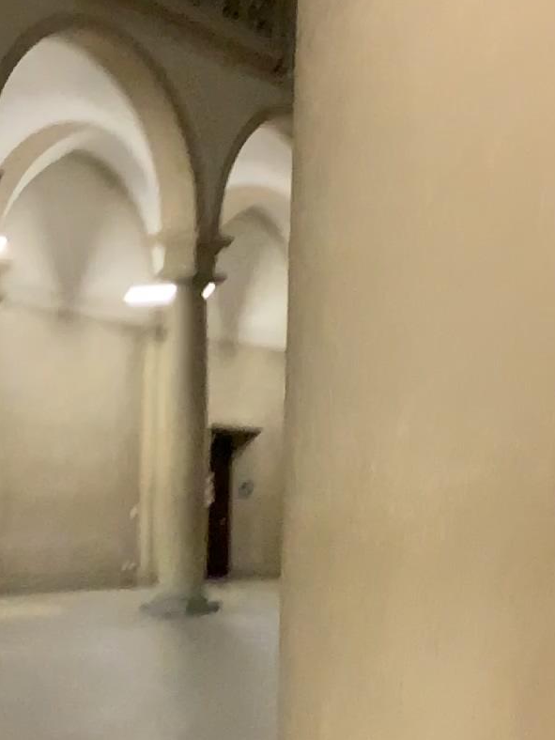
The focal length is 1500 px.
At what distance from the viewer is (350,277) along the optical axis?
2.57 meters

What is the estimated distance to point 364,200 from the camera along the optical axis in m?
2.57

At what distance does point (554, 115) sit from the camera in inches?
102

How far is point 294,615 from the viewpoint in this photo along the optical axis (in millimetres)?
2578

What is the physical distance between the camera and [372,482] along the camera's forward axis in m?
2.50

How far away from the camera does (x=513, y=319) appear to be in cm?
254

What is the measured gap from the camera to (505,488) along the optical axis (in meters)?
2.52

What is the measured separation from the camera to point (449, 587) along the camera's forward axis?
2.47m
